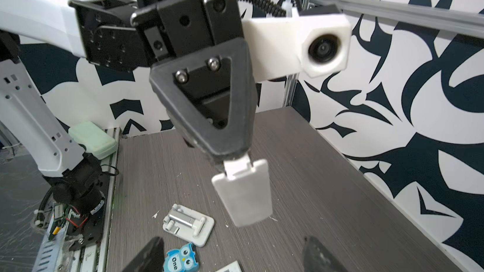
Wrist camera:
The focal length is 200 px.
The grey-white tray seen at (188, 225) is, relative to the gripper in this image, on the left.
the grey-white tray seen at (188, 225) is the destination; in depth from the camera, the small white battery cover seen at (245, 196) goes farther
